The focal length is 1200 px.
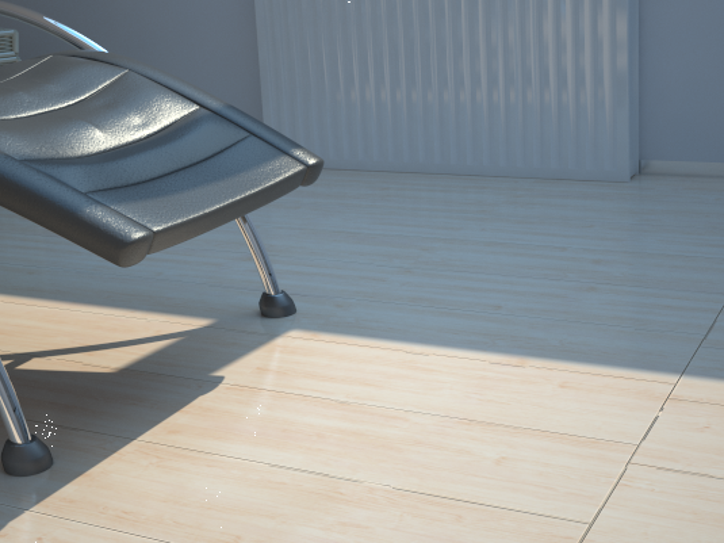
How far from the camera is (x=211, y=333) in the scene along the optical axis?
93.2 inches

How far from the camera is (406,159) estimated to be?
12.2 ft

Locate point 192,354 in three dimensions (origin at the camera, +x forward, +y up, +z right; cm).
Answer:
(226, -16, -32)

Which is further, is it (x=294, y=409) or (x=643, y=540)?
(x=294, y=409)

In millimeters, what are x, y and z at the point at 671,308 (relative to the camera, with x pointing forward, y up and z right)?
(2375, -70, 603)

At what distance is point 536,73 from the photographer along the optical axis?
11.4 feet

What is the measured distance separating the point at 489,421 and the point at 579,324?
48cm

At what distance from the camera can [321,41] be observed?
374 cm

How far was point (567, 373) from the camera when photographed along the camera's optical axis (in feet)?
6.82

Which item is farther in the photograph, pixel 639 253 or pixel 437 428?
pixel 639 253

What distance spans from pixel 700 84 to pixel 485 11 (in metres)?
0.64

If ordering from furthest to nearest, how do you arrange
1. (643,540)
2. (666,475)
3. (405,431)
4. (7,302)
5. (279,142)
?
1. (7,302)
2. (279,142)
3. (405,431)
4. (666,475)
5. (643,540)

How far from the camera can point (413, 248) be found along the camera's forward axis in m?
2.89

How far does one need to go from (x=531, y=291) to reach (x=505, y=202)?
80cm

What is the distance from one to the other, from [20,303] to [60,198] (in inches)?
37.0

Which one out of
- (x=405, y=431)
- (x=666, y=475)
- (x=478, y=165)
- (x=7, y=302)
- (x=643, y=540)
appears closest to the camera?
(x=643, y=540)

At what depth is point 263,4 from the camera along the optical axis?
3790mm

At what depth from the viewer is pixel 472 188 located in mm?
3469

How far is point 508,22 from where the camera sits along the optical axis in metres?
3.45

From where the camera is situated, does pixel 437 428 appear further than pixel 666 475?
Yes

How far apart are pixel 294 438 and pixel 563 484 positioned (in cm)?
43

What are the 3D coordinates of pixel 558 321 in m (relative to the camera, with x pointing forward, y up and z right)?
(2.33, -0.10, 0.38)

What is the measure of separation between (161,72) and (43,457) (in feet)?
2.86
